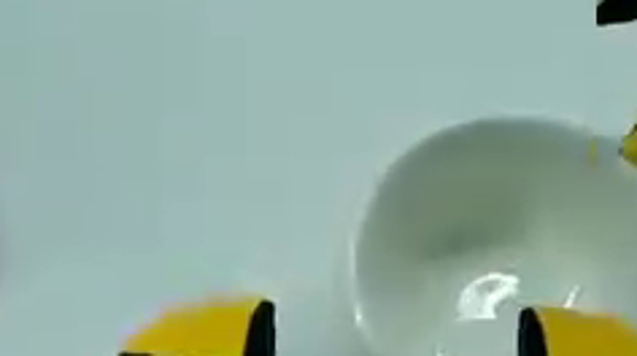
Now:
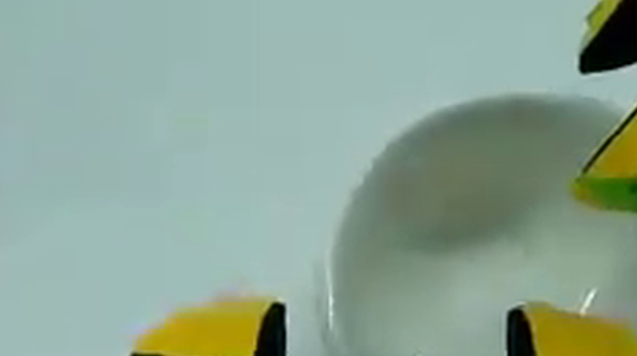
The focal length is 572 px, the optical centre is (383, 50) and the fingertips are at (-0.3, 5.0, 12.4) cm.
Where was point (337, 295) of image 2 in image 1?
[362, 301]
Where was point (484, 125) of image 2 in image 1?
[480, 144]
